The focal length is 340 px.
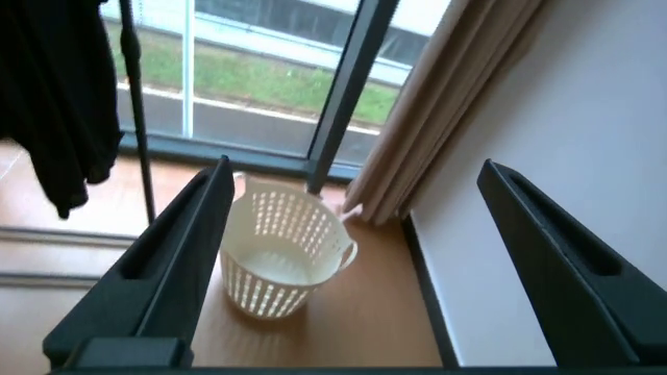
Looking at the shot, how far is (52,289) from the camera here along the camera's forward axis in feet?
3.28

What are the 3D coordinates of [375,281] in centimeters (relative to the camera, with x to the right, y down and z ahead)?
(18.9, 39.2, 141.6)

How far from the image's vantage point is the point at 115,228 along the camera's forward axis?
3.990 ft

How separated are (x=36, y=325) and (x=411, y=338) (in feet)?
3.94

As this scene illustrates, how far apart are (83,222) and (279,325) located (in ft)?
2.60

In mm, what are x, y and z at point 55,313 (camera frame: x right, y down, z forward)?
(-800, 362, 964)

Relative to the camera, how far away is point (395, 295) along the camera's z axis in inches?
55.08

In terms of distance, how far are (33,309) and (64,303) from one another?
68 mm

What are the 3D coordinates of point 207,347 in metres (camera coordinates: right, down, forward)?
(-0.380, 0.491, 1.032)

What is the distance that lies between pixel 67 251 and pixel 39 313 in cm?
20.8

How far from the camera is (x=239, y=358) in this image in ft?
3.43

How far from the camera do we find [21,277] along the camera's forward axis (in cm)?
99.1

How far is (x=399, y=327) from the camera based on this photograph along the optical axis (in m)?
1.30

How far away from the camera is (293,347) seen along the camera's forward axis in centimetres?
113.0

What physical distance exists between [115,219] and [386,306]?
109.1cm

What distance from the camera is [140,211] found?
50.72 inches

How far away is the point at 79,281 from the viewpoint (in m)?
1.04
